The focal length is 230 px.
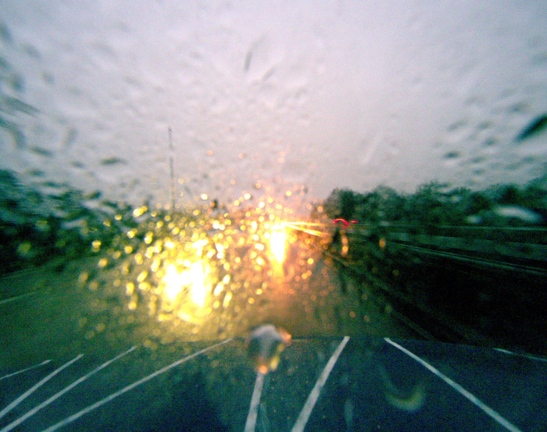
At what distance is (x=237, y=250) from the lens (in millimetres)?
13209

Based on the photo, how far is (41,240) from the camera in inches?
1165

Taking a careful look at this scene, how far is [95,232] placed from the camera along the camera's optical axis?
130 feet

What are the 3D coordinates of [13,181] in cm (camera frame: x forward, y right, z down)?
(2862, -3304, -438)

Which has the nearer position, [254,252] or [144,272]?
[144,272]

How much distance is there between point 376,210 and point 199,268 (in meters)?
74.8

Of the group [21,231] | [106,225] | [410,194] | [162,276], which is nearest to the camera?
[162,276]

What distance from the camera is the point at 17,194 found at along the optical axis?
105ft

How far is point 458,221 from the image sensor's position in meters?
38.4

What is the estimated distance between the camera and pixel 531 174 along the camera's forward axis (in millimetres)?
16158

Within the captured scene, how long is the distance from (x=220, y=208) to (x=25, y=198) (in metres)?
36.2

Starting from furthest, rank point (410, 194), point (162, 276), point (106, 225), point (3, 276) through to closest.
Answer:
point (410, 194) → point (106, 225) → point (3, 276) → point (162, 276)

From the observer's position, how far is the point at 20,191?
29179mm

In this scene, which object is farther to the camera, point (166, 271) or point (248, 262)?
point (248, 262)

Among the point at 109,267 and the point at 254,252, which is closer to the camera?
the point at 109,267

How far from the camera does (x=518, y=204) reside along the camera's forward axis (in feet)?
90.4

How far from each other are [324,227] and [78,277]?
1186cm

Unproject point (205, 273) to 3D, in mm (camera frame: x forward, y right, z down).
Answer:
(7544, -2268, 1934)

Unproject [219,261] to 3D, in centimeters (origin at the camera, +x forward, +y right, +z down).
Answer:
(987, -238, 199)

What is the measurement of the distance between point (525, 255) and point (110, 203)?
196 feet

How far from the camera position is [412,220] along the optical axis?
51616mm

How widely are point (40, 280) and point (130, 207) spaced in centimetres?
4774

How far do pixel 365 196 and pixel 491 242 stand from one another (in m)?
78.0
